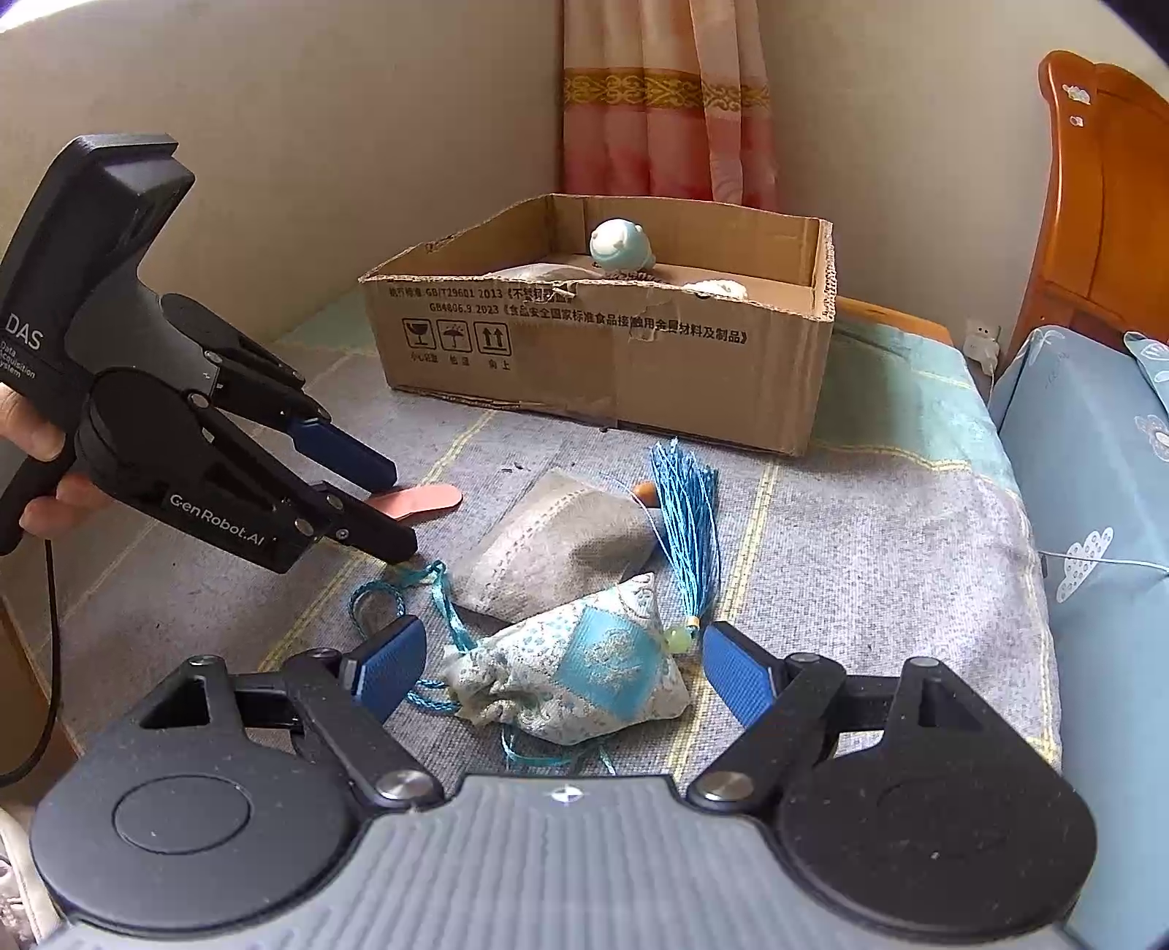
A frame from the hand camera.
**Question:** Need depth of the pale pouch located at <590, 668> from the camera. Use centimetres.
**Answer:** 15.1

